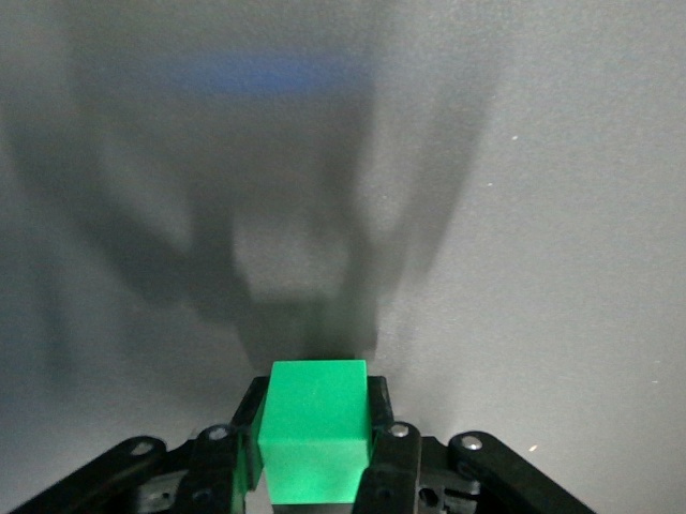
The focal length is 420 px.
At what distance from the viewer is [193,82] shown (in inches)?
4.53

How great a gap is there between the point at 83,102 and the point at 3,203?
0.149ft

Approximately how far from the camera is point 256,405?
13.8 centimetres

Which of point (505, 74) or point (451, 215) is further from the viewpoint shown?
point (451, 215)

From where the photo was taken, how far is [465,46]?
0.371 feet

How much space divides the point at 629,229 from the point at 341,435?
121 mm

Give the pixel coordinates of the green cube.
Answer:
(314,429)

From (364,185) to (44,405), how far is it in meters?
0.164

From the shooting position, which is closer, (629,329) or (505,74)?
(505,74)

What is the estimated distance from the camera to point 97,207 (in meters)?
0.132

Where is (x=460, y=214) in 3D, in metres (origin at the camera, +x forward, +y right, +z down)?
(0.138, 0.038, -0.016)

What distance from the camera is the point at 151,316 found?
0.154m

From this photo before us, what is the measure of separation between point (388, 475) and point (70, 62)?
0.133 metres

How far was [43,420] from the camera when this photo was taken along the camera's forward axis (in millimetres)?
179

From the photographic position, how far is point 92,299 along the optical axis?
149mm

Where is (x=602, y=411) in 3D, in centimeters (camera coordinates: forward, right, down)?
(19.1, 11.9, 7.0)

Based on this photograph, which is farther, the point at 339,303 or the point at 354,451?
the point at 339,303

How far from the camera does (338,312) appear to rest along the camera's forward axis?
0.157 meters
